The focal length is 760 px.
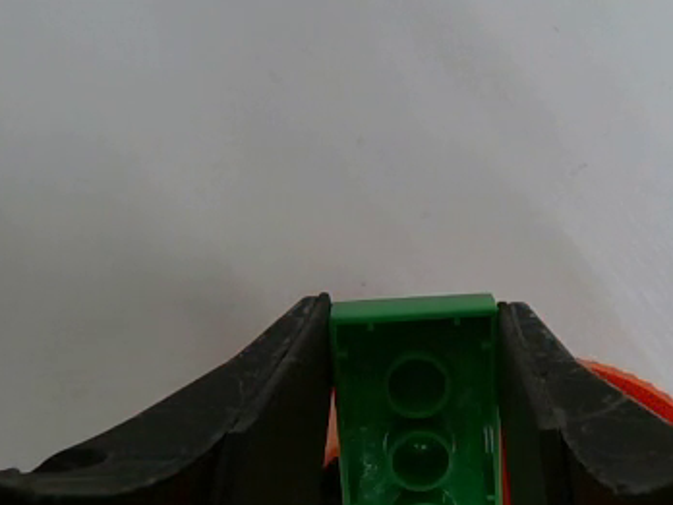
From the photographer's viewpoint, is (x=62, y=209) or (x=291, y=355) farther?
(x=62, y=209)

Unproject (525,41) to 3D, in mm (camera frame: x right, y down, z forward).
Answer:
(78, -87, 304)

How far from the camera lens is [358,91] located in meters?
0.287

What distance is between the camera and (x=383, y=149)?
0.286m

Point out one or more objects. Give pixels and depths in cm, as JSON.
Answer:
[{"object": "green brick", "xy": [416, 451], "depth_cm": 14.6}]

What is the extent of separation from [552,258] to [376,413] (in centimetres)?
17.0

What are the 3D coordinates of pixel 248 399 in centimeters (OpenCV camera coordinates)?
(-1.1, 1.8, 9.7)

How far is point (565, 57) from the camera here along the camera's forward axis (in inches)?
12.08

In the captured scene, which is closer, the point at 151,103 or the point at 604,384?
the point at 604,384

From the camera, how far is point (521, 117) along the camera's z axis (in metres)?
0.299

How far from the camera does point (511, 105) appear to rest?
29.9cm

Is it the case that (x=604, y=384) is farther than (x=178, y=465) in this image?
Yes

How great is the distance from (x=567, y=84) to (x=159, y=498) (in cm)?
28.2

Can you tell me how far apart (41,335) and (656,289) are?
0.755 feet

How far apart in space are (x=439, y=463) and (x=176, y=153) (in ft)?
0.540

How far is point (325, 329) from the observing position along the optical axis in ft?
0.454

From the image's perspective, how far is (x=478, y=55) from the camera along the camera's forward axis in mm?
299

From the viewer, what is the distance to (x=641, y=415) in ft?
0.279
